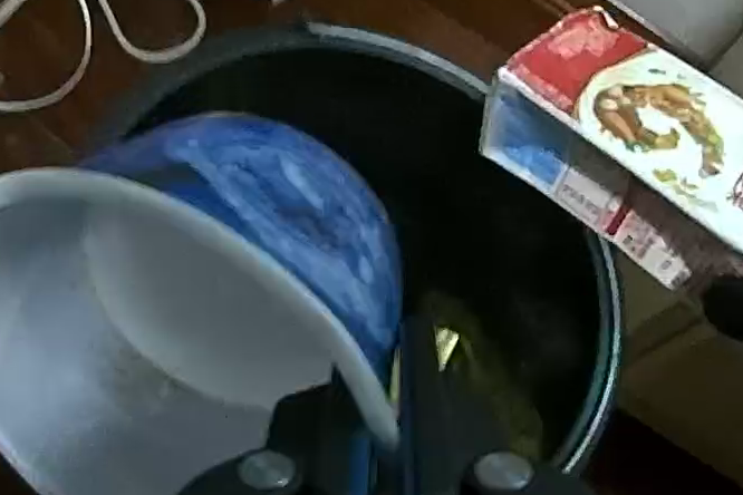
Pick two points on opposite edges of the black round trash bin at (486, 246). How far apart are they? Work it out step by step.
Real size ≈ 22.6 cm
Edge pixels: (202, 46), (619, 348)
Size in pixels = √((619 - 202)² + (348 - 46)²) = 515 px
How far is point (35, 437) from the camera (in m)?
0.119
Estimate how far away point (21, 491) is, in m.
0.373
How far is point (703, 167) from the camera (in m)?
0.167
